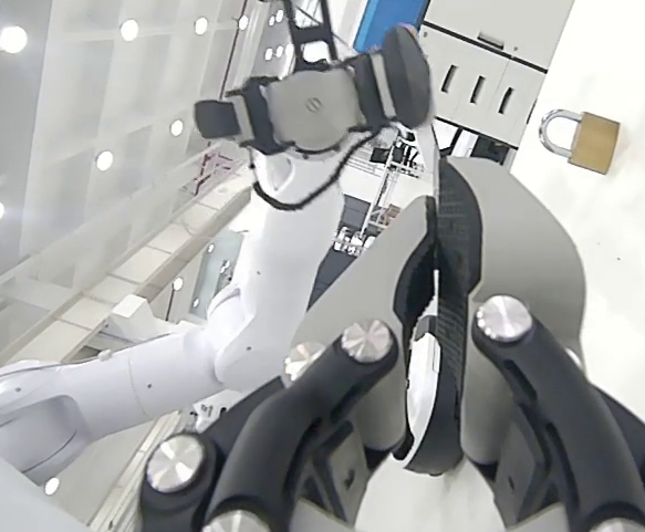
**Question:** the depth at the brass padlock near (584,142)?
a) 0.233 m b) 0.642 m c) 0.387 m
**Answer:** c

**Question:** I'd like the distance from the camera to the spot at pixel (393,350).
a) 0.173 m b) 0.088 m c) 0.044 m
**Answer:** b

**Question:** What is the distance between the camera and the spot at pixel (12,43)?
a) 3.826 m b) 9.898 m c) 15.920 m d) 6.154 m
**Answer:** a

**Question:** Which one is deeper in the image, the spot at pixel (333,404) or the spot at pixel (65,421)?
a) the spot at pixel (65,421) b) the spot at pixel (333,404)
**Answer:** a

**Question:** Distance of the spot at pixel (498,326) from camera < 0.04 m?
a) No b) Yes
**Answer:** a

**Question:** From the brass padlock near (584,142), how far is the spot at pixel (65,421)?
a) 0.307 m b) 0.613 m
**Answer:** b

